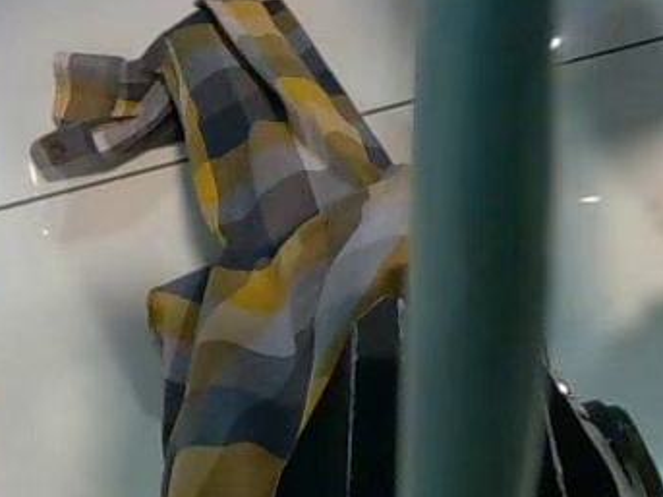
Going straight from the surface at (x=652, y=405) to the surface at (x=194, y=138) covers 45.0 centimetres.
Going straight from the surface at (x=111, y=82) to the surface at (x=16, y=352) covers 25.2 centimetres.
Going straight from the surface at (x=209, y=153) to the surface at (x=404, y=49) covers 21.6 centimetres.
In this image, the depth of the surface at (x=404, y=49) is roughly 64.8 centimetres.
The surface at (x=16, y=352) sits 70.3 centimetres from the camera.
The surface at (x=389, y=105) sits 65.5 centimetres from the camera.
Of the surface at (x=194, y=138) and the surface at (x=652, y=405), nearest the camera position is the surface at (x=194, y=138).
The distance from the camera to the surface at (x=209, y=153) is 52.2 centimetres.
